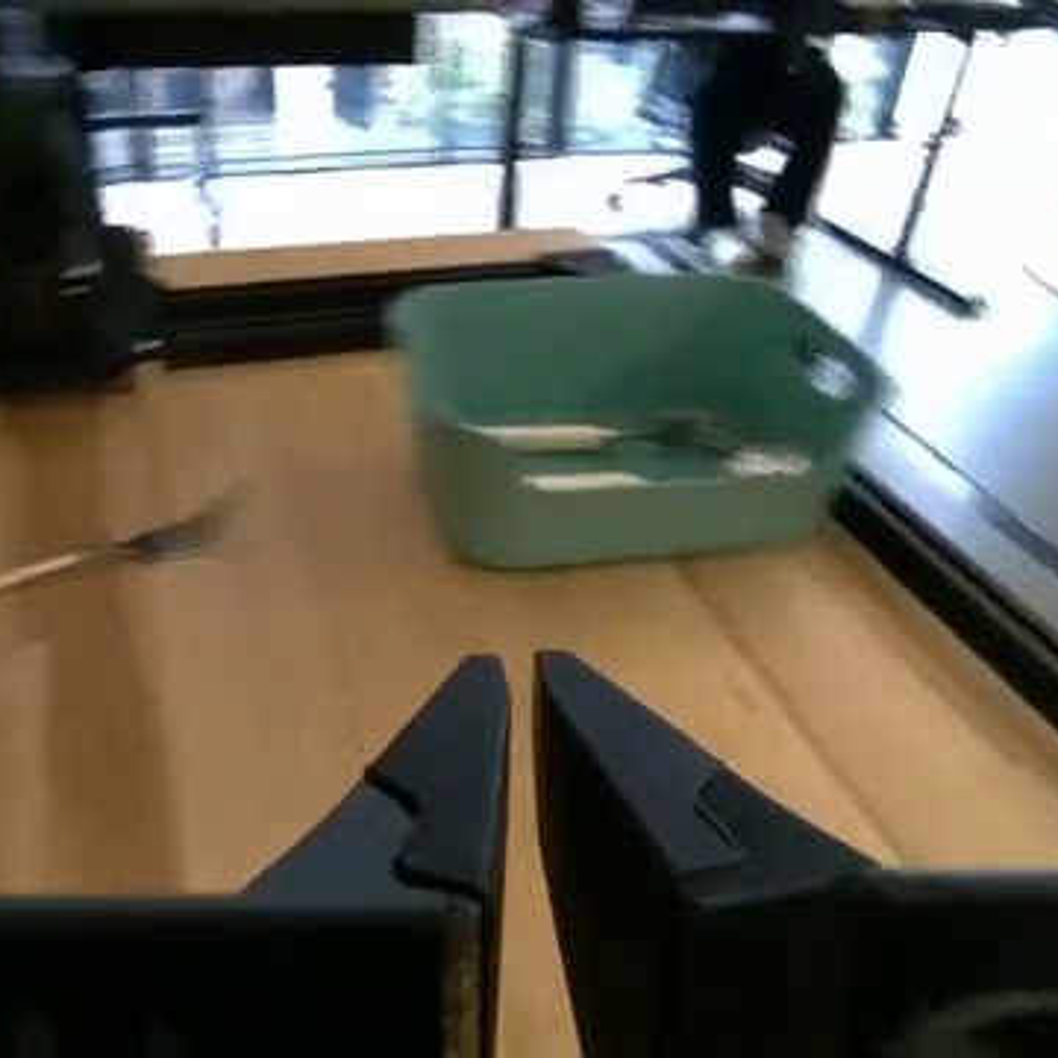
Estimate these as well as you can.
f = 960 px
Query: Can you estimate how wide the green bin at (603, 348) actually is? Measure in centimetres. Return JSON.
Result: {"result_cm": 20.1}
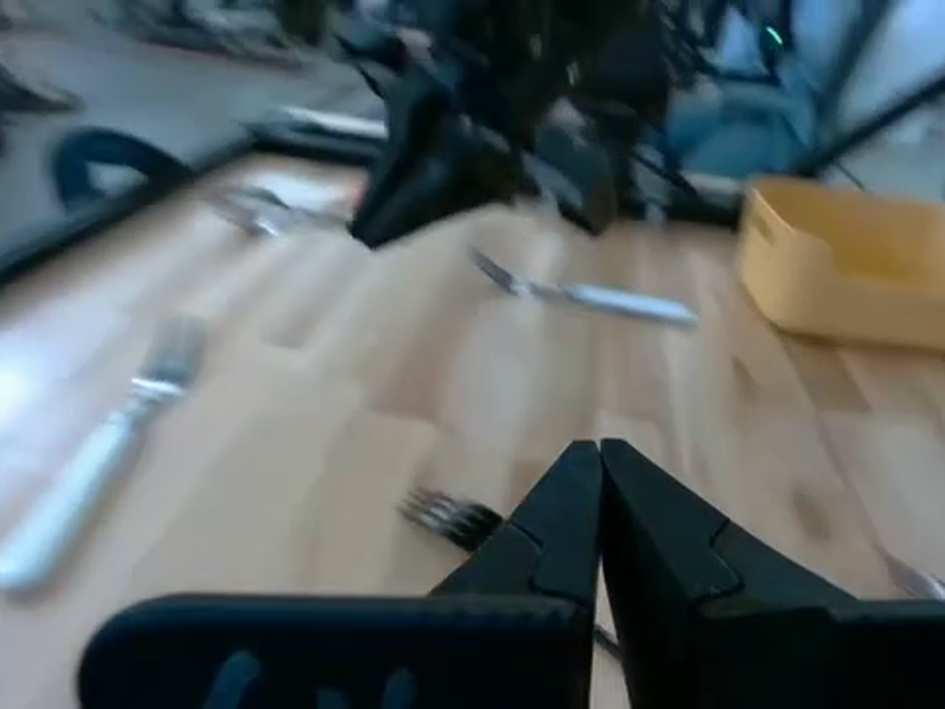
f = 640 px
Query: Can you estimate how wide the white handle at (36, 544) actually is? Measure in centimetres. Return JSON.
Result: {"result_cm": 1.9}
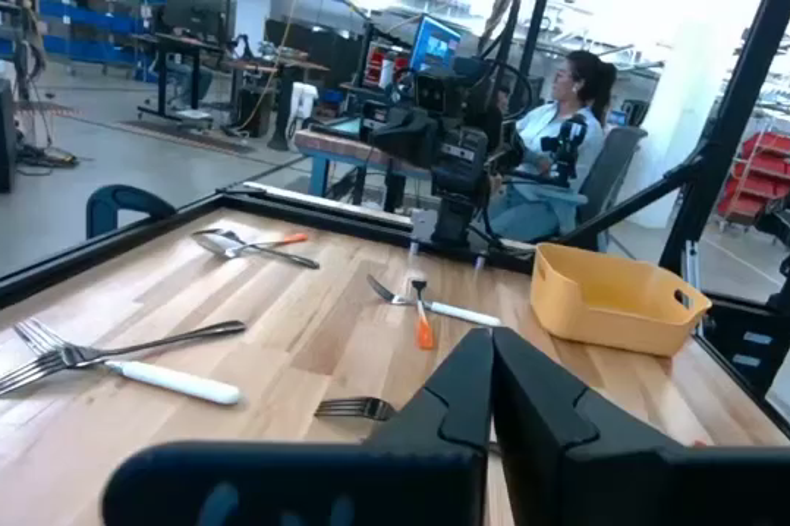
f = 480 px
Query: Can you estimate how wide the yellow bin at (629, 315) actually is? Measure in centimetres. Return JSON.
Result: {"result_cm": 19.9}
